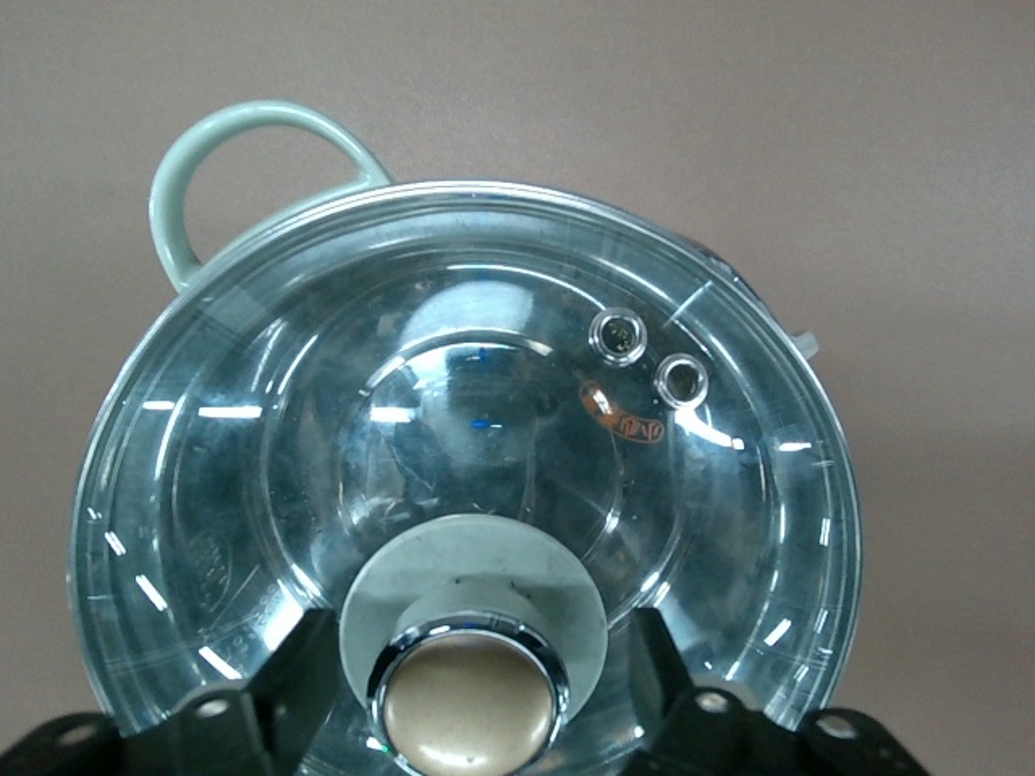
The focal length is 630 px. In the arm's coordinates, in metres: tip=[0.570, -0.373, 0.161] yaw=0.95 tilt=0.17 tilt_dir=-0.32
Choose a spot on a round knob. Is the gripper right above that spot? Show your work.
Round knob: at (469, 707)
Going straight down, the gripper lands at: (483, 632)
Error right in the image ≈ -0.003 m
Error up in the image ≈ -0.001 m
Image right, in the arm's axes = (cos(yaw), sin(yaw)) = (cos(0.95), sin(0.95)) = (0.582, 0.813)
Image up, in the arm's axes = (-sin(yaw), cos(yaw)) = (-0.813, 0.582)
Move = error right · image right + error up · image up = -0.003 · (0.582, 0.813) + (-0.001) · (-0.813, 0.582) = (-0.001, -0.003) m
Goal = tip + move = (0.570, -0.373) + (-0.001, -0.003) = (0.569, -0.376) m
Length of the move = √((-0.001)² + (-0.003)²) = 0.003 m
Lined up (within 0.02 m)? 0.003 < 0.02, so yes
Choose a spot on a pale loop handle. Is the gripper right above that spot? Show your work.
Pale loop handle: at (235, 120)
Going straight down, the gripper lands at: (483, 632)
Error right in the image ≈ -0.066 m
Error up in the image ≈ 0.134 m
Image right, in the arm's axes = (cos(yaw), sin(yaw)) = (cos(0.95), sin(0.95)) = (0.582, 0.813)
Image up, in the arm's axes = (-sin(yaw), cos(yaw)) = (-0.813, 0.582)
Move = error right · image right + error up · image up = -0.066 · (0.582, 0.813) + 0.134 · (-0.813, 0.582) = (-0.147, 0.024) m
Goal = tip + move = (0.570, -0.373) + (-0.147, 0.024) = (0.423, -0.349) m
Length of the move = √((-0.147)² + 0.024²) = 0.149 m
Lined up (within 0.02 m)? 0.149 ≥ 0.02, so no
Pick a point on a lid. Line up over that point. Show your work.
Lid: at (249, 464)
Going straight down, the gripper lands at: (483, 632)
Error right in the image ≈ -0.079 m
Error up in the image ≈ 0.026 m
Image right, in the arm's axes = (cos(yaw), sin(yaw)) = (cos(0.95), sin(0.95)) = (0.582, 0.813)
Image up, in the arm's axes = (-sin(yaw), cos(yaw)) = (-0.813, 0.582)
Move = error right · image right + error up · image up = -0.079 · (0.582, 0.813) + 0.026 · (-0.813, 0.582) = (-0.067, -0.049) m
Goal = tip + move = (0.570, -0.373) + (-0.067, -0.049) = (0.503, -0.422) m
Length of the move = √((-0.067)² + (-0.049)²) = 0.083 m
Lined up before moving (within 0.02 m)? 0.083 ≥ 0.02, so no
